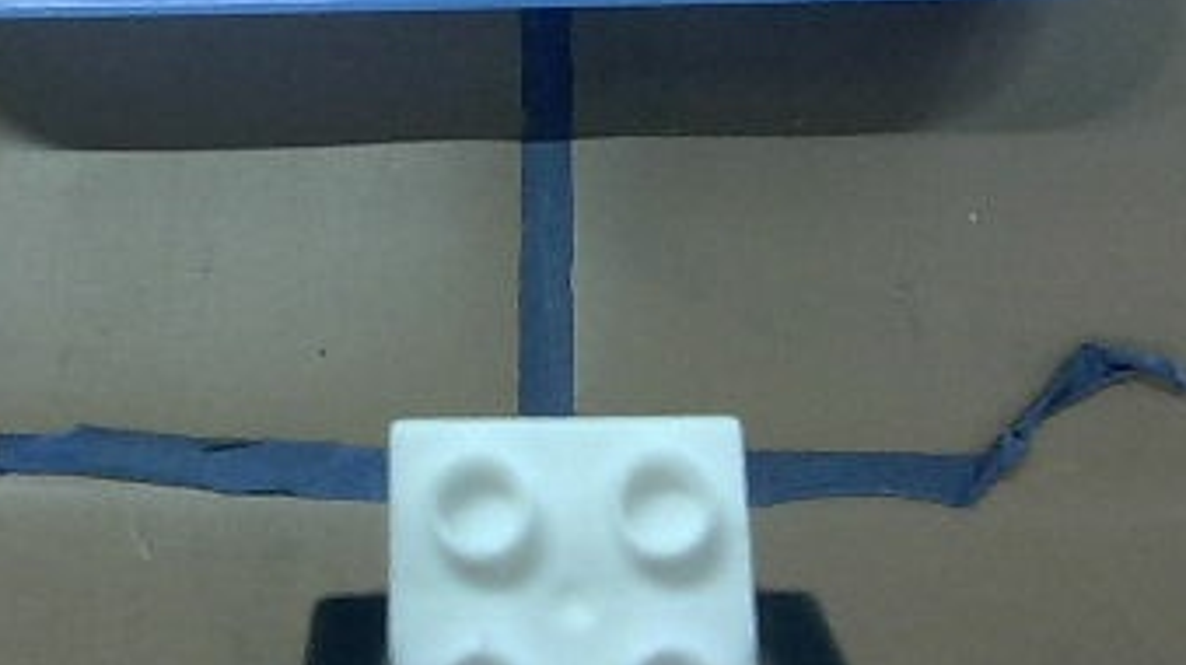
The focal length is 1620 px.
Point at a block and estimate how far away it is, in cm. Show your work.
Position in the image: (572, 575)
Endpoints: (389, 611), (753, 605)
Size in pixels = √((753 - 389)² + (611 - 605)²) = 364 px
Actual size ≈ 3.3 cm
Depth = focal length × actual size / size in pixels = 1620 × 3.3 / 364 = 14.7 cm
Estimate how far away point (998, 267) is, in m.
0.308
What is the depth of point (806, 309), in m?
0.305
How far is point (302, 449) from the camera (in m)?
0.297
